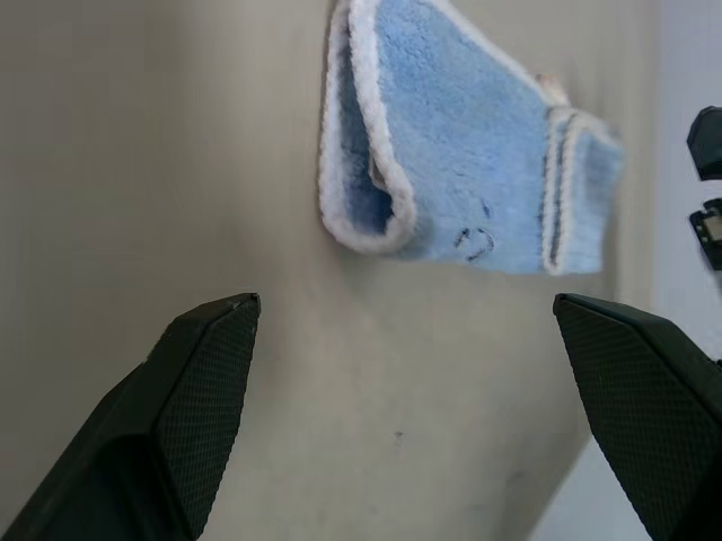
Relative to the camera, the spot at 361,363 sits at a depth of 16 cm.
Between the spot at 258,111 and the spot at 677,522, the more distant from the lens is the spot at 258,111.
The spot at 369,444 and the spot at 159,364 differ in depth, and the closer of them is the spot at 159,364.
Looking through the camera, the spot at 373,281 is about 16 cm away.
The distance from the camera to the spot at 366,512 is 16 cm.
